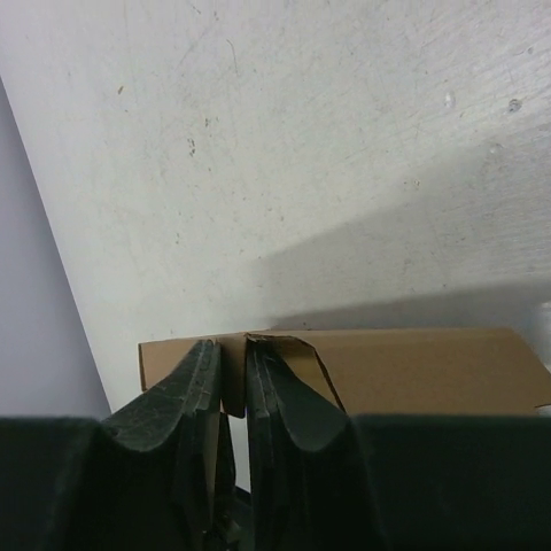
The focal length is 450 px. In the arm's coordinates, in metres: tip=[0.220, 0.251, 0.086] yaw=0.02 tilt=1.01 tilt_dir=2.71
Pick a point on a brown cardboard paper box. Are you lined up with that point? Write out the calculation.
Brown cardboard paper box: at (457, 372)
Going straight down, the gripper lands at: (389, 266)
Error right in the image ≈ 0.057 m
Error up in the image ≈ 0.002 m
Image right, in the arm's axes = (cos(yaw), sin(yaw)) = (cos(0.02), sin(0.02)) = (1.000, 0.020)
Image up, in the arm's axes = (-sin(yaw), cos(yaw)) = (-0.020, 1.000)
Move = error right * image right + error up * image up = 0.057 * (1.000, 0.020) + 0.002 * (-0.020, 1.000) = (0.057, 0.003) m
New position = tip + move = (0.220, 0.251) + (0.057, 0.003) = (0.277, 0.254) m
Distance to move = sqrt(0.057^2 + 0.003^2) = 0.057 m
Lined up (within 0.02 m)? 0.057 >= 0.02, so no
